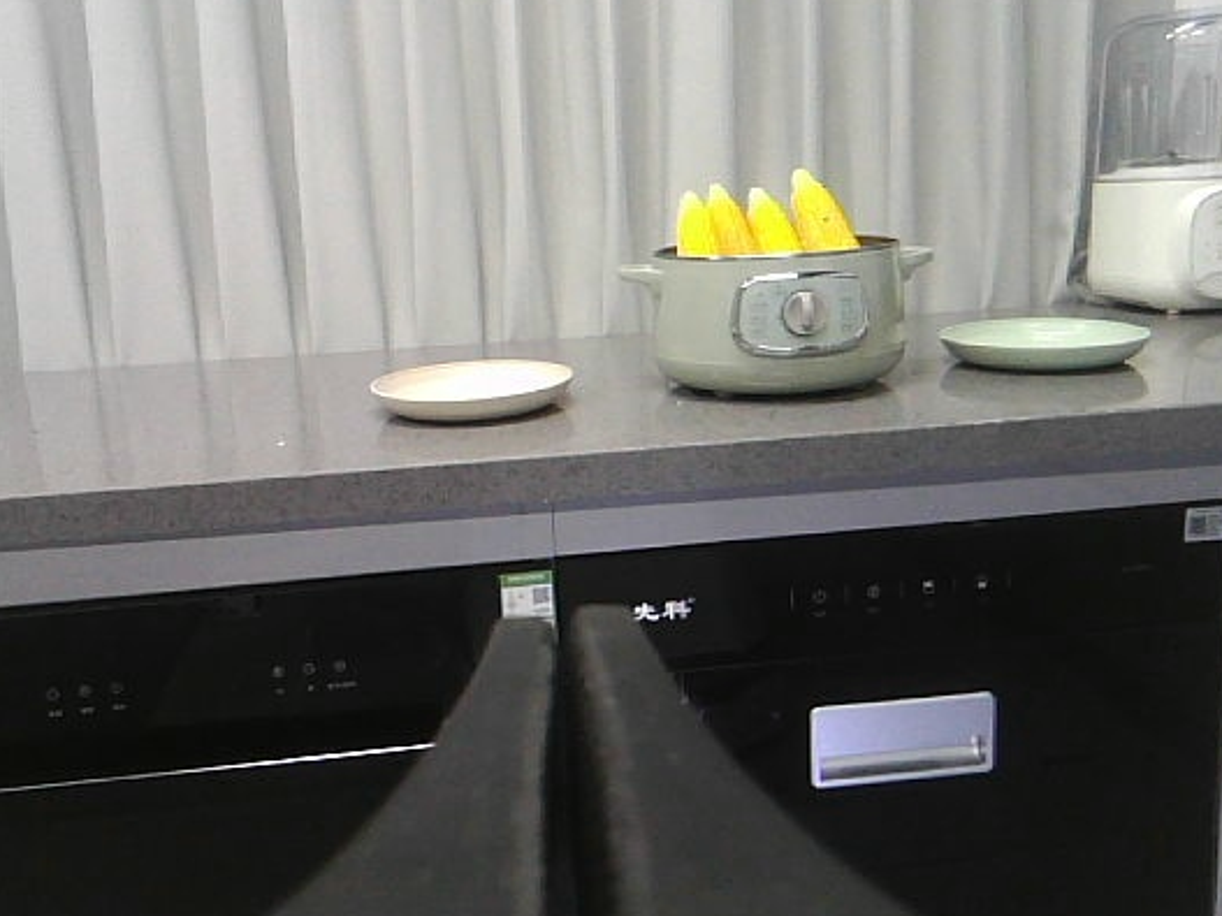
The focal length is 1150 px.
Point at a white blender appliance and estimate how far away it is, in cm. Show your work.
Pixel: (1199, 175)
Edges: (1191, 10), (1191, 309)
Apparent size = 309 - 10 = 299 px
Physical size ≈ 35.4 cm
Depth = focal length × physical size / apparent size = 1150 × 35.4 / 299 = 136.2 cm
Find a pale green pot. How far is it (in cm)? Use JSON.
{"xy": [780, 318], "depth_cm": 99.9}
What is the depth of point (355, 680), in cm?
93.2
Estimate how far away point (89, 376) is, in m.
1.405
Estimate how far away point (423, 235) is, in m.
1.472
